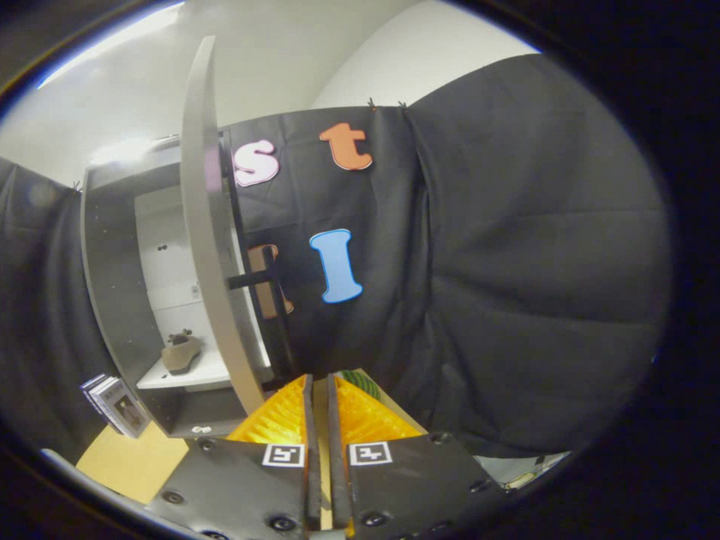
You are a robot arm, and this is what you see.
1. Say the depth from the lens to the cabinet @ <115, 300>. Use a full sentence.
The cabinet @ <115, 300> sits 33.7cm from the camera.
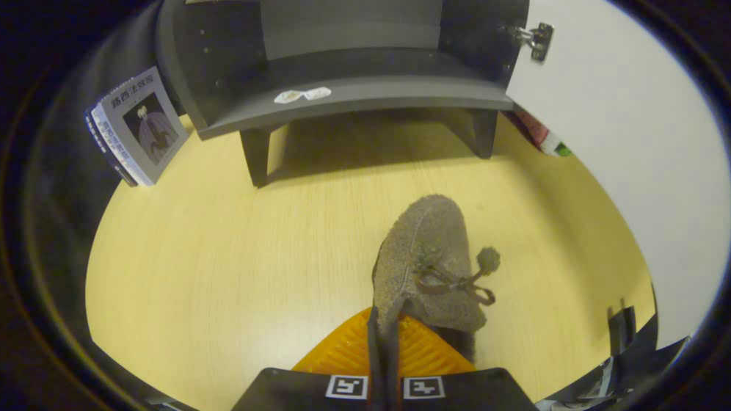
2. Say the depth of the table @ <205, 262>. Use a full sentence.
The table @ <205, 262> sits 23.1cm from the camera.
